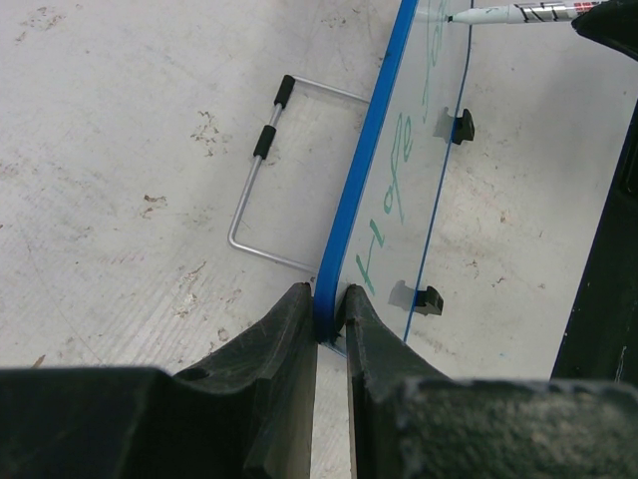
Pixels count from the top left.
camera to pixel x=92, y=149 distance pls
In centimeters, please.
Depth: 31.3 centimeters.
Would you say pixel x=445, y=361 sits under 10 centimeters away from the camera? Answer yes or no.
No
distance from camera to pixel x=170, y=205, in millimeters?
Somewhere near 317 millimeters.
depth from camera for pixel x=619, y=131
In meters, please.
0.444 meters or so.
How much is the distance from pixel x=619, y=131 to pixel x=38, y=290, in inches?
About 21.6 inches apart.
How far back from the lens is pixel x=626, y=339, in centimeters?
About 38.3 centimeters.
